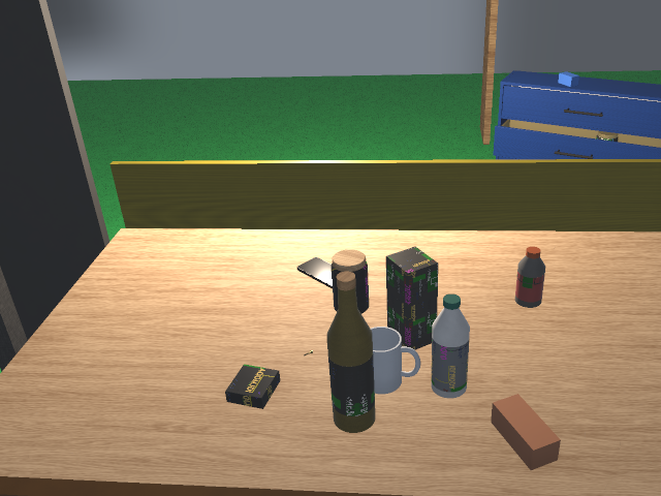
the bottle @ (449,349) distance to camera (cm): 116.2
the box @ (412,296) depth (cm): 127.5
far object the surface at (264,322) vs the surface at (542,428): surface at (264,322)
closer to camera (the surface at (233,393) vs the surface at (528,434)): surface at (528,434)
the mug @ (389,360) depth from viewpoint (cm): 120.3
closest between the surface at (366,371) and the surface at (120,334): surface at (366,371)
